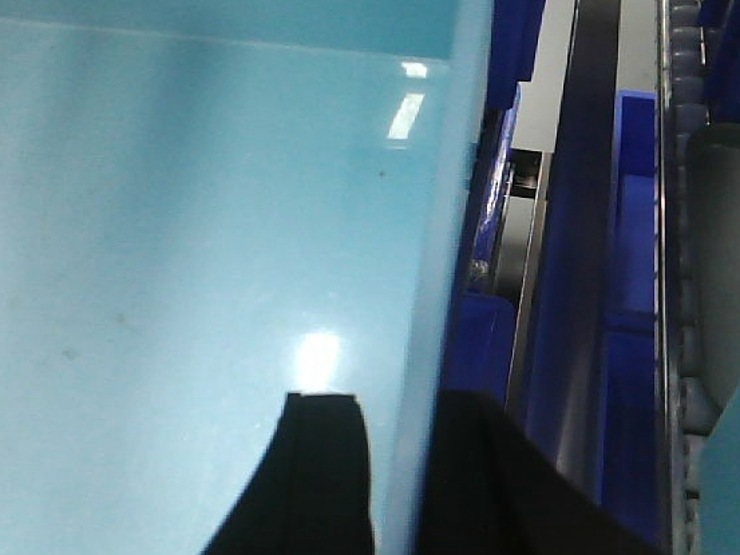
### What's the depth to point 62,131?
217 mm.

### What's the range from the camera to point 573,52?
541 mm.

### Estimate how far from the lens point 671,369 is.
380 mm.

